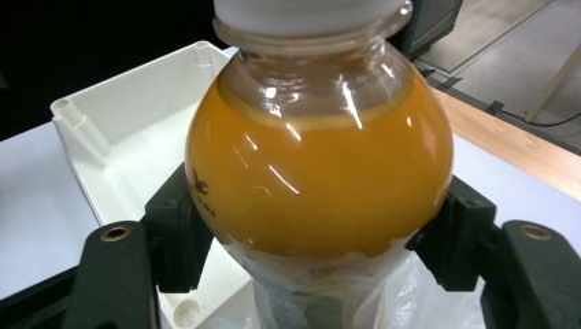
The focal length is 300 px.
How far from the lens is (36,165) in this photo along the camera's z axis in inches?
14.40

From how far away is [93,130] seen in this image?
34.3 cm

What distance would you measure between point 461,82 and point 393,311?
5.407 ft

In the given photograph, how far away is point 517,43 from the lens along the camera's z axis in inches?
70.39

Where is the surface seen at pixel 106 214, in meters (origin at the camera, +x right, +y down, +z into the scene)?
(-0.180, 0.050, 0.291)

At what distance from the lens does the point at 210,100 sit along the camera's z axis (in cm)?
7.1

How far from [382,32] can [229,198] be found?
45mm

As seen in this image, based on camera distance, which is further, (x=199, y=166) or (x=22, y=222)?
(x=22, y=222)

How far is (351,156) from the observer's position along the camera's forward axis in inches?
2.28

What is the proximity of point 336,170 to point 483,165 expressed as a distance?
0.347 m

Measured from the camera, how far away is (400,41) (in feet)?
4.724

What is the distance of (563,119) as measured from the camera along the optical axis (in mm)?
1310

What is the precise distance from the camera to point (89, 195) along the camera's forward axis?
11.75 inches

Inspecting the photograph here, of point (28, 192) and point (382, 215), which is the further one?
point (28, 192)

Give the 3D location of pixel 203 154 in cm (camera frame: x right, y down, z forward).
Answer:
(-1.9, -0.2, 6.6)

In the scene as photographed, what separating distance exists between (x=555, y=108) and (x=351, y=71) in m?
1.787

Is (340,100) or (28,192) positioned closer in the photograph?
(340,100)

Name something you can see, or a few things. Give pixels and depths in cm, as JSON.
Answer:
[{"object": "thin plastic bag", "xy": [400, 294], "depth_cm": 24.5}, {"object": "bottle", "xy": [318, 170], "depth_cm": 5.7}]
